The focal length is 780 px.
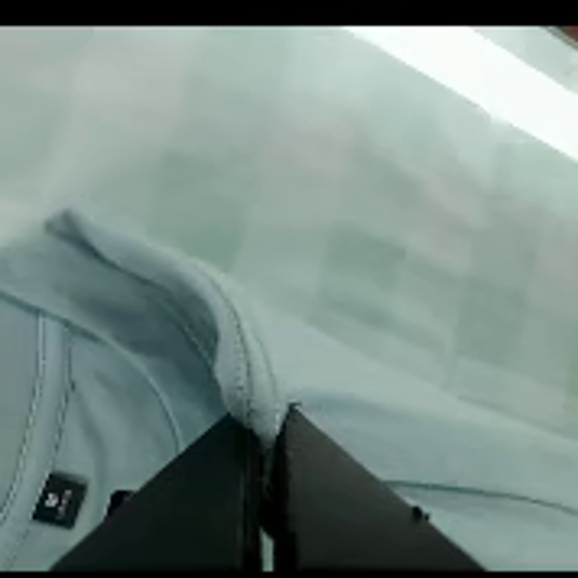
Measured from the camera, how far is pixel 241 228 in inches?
11.89

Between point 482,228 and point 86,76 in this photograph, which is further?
point 482,228

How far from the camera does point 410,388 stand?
0.334 meters

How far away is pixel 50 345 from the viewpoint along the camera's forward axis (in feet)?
0.821

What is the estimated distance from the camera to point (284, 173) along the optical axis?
312 mm

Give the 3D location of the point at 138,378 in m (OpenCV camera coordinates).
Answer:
(-0.050, 0.030, 0.257)

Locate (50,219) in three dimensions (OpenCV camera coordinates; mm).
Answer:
(-78, -23, 256)

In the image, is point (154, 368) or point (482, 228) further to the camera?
point (482, 228)

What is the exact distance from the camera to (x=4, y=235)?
0.847 ft

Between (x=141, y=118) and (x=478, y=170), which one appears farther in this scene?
(x=478, y=170)

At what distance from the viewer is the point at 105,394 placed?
0.253 m

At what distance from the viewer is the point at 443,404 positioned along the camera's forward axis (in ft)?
1.118

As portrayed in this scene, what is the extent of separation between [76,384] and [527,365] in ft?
0.717

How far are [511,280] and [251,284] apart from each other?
0.446ft

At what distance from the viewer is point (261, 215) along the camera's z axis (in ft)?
1.005

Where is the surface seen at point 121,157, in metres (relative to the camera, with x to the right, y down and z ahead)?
(-0.060, -0.047, 0.280)

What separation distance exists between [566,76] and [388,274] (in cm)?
14.7

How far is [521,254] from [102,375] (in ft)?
0.697

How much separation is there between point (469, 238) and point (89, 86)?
0.588ft

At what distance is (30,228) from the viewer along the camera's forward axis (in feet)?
0.859

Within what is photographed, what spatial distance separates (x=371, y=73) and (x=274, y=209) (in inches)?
3.02
